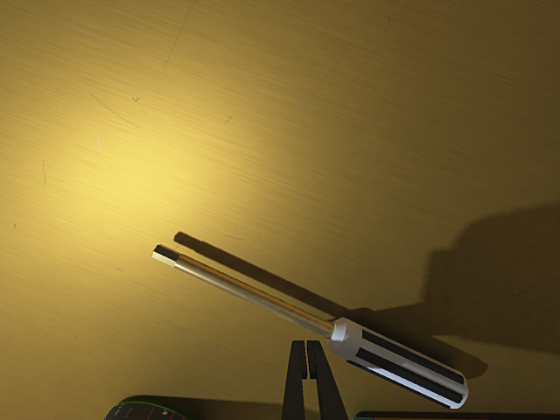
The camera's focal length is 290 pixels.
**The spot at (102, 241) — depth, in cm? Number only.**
12.9

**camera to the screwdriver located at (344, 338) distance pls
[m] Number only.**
0.111

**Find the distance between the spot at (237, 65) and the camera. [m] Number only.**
0.089

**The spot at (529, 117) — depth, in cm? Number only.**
8.1

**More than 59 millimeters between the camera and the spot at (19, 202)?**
Yes.

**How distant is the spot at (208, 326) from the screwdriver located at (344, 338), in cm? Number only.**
6.7

